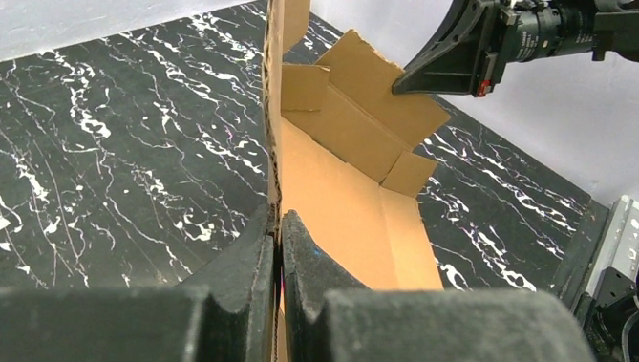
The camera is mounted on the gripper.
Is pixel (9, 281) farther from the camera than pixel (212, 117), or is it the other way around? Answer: pixel (212, 117)
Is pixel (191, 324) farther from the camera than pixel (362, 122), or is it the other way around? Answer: pixel (362, 122)
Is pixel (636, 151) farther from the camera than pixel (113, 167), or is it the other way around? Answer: pixel (636, 151)
